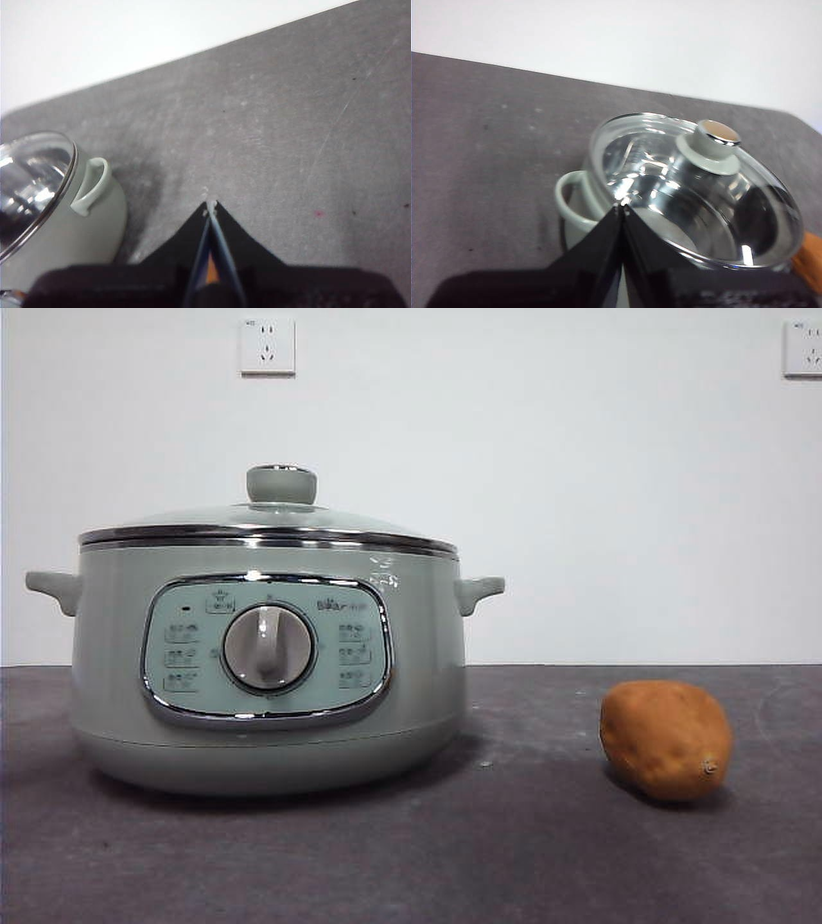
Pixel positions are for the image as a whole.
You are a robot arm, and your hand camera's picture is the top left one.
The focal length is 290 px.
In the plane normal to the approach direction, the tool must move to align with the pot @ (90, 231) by 5.5 inches to the left and 5.3 inches down.
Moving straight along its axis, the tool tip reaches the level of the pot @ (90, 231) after 6.6 inches.
